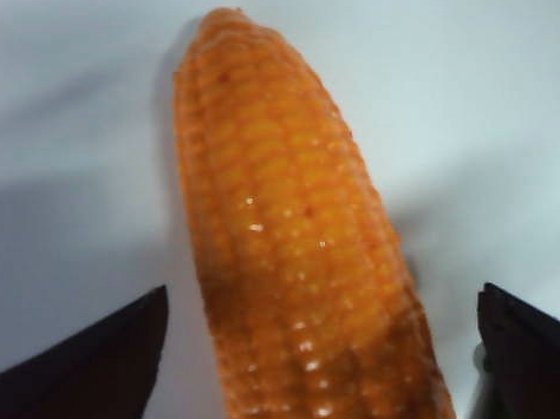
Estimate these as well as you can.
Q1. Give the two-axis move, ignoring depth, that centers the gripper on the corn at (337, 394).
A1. 3 mm to the right and 3 mm down.

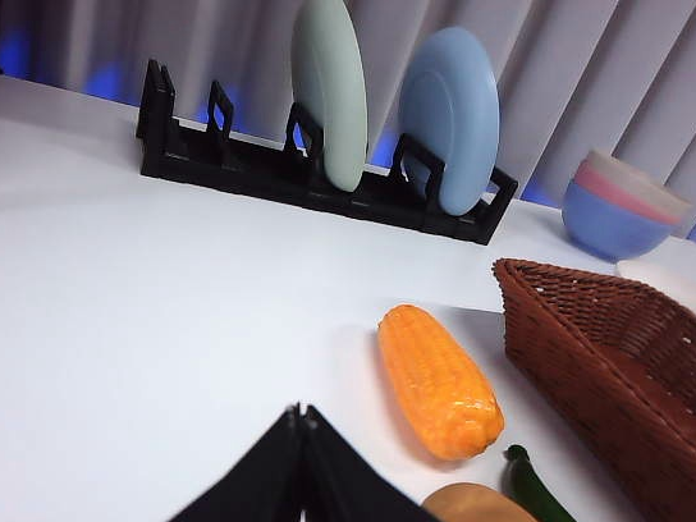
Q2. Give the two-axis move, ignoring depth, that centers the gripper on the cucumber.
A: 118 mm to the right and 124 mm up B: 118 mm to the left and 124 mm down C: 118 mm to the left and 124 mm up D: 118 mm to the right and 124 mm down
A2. D

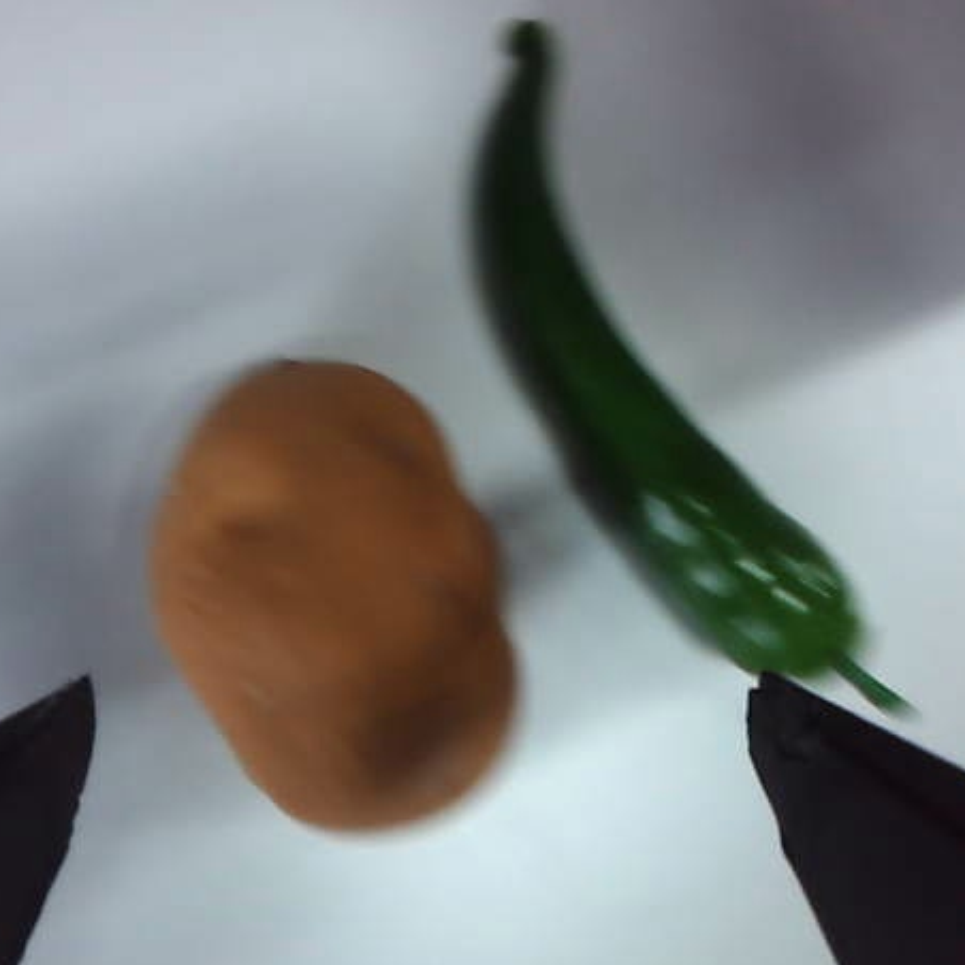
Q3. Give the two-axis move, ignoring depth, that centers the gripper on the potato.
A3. 16 mm to the left and 7 mm up.

